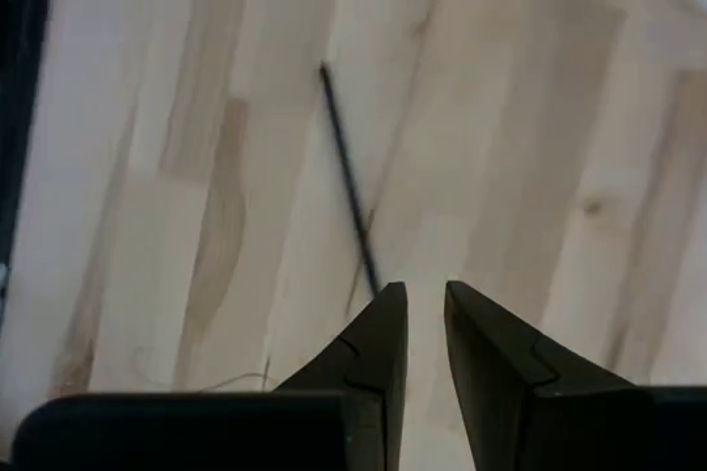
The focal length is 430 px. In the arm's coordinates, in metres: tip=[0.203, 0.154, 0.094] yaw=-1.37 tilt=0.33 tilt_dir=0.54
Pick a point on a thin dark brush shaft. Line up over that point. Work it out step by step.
Thin dark brush shaft: at (350, 182)
Going straight down, the gripper lands at: (438, 261)
Error right in the picture ≈ -0.046 m
Error up in the picture ≈ 0.040 m
Picture right, in the arm's axes = (cos(yaw), sin(yaw)) = (cos(-1.37), sin(-1.37)) = (0.199, -0.980)
Picture up, in the arm's axes = (-sin(yaw), cos(yaw)) = (0.980, 0.199)
Move = error right · picture right + error up · picture up = -0.046 · (0.199, -0.980) + 0.040 · (0.980, 0.199) = (0.030, 0.053) m
Target = tip + move = (0.203, 0.154) + (0.030, 0.053) = (0.233, 0.207) m
Distance to move = √(0.030² + 0.053²) = 0.061 m
Already lined up (within 0.02 m)? 0.061 ≥ 0.02, so no
